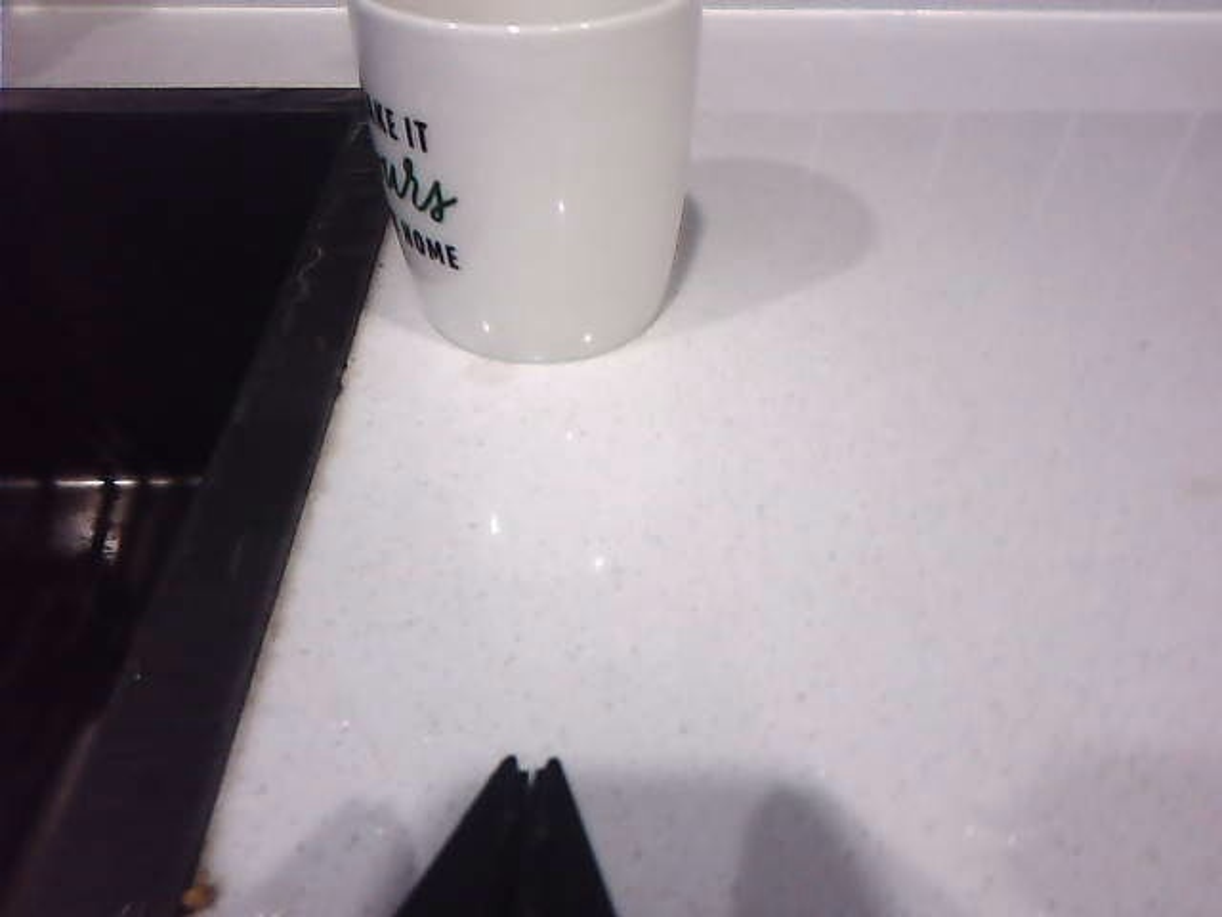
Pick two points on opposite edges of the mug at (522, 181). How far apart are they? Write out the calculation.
Real span ≈ 8.0 cm
Endpoints: (384, 181), (686, 181)
Span in pixels = 686 - 384 = 302 px
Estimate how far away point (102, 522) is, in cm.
45.8
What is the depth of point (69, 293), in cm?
40.5
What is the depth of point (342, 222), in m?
0.293
